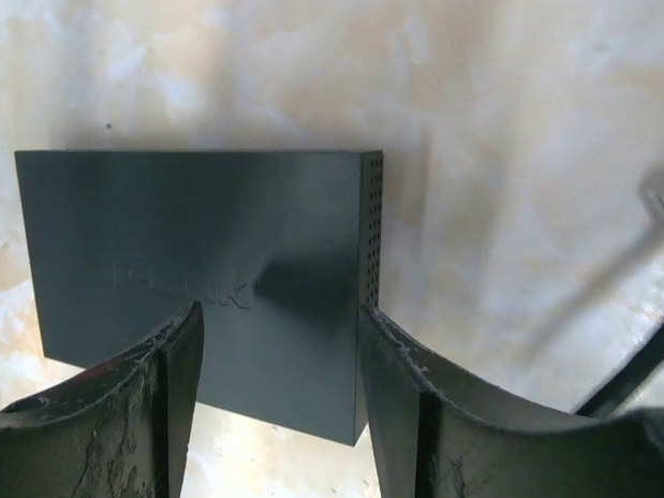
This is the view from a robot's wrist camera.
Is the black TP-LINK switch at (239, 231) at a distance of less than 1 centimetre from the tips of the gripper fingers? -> no
